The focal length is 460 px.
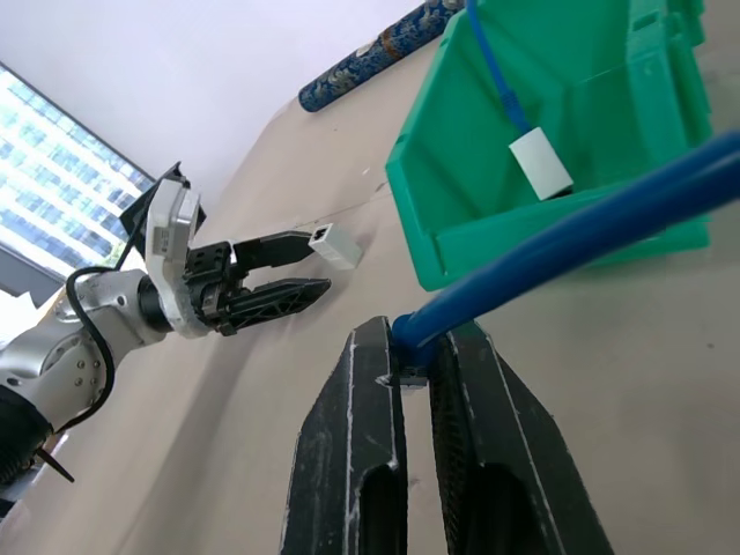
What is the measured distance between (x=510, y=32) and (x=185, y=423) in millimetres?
367

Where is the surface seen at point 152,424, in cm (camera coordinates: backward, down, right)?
(-41.3, 13.4, -19.5)

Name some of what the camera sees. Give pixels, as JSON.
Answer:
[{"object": "blue cable", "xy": [554, 250]}, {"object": "bright window", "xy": [51, 161]}]

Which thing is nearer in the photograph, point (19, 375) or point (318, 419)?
point (318, 419)

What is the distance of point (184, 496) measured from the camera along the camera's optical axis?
0.310 metres

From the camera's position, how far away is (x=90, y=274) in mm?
363

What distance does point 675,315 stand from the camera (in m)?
0.165

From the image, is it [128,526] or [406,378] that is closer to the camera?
[406,378]

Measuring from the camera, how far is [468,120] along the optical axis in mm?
241

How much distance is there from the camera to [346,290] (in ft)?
1.071

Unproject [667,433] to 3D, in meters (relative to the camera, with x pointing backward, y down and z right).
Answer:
(-0.145, 0.050, 0.098)

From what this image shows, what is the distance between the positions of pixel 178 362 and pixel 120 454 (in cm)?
9.7

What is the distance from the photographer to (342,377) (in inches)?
2.82

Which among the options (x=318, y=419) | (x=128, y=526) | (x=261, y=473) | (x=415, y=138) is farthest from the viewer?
(x=128, y=526)

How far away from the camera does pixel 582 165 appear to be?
0.236 meters

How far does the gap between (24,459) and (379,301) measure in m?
0.239

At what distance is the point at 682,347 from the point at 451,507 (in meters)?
0.135

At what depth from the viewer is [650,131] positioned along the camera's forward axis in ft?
0.491
